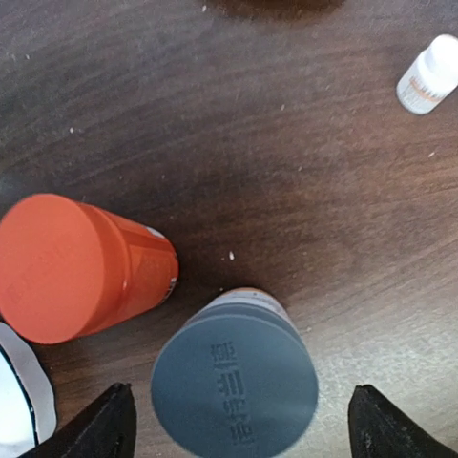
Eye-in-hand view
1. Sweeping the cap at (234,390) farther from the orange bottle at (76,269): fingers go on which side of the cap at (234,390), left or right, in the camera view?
Left
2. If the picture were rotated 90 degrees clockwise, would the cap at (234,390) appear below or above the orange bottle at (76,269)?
Below
